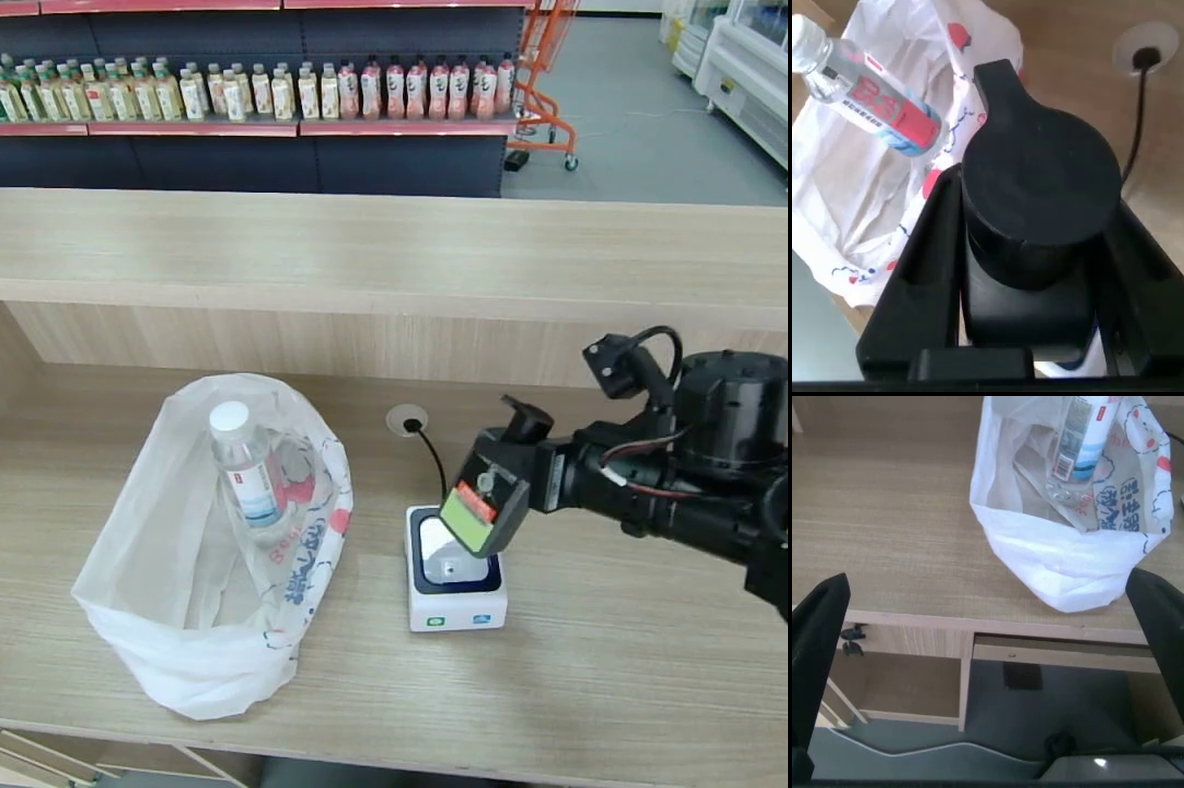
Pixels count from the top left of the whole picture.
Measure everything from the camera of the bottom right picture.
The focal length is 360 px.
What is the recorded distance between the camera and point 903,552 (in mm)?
435

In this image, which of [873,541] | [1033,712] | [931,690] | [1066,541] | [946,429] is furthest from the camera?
[1033,712]

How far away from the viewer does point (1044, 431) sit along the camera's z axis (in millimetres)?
571

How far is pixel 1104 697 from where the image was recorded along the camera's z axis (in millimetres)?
1081

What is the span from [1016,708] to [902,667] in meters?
0.342

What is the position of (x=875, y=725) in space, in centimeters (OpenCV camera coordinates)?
(-31.1, 36.7, 96.2)

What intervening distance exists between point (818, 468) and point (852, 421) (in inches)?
4.97

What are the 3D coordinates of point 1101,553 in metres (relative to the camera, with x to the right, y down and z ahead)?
(0.112, -0.038, 0.377)

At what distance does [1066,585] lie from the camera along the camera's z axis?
386mm

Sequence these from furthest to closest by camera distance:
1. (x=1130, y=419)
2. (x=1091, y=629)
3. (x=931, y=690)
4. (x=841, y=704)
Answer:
1. (x=931, y=690)
2. (x=841, y=704)
3. (x=1130, y=419)
4. (x=1091, y=629)

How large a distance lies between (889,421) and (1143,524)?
0.424 meters

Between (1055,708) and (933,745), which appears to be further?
(1055,708)

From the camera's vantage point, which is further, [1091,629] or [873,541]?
[873,541]

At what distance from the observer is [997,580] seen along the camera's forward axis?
0.424 m

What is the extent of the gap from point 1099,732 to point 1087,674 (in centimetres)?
16.8

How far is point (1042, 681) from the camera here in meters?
1.088

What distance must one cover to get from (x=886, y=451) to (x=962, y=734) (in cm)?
74.8

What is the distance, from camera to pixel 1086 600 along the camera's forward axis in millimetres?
395

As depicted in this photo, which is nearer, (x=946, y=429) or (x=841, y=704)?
(x=946, y=429)

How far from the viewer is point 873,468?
51.9cm

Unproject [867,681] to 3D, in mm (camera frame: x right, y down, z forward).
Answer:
(-314, 234, 909)

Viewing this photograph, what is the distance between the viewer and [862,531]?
448 millimetres

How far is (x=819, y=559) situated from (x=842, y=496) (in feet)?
0.363
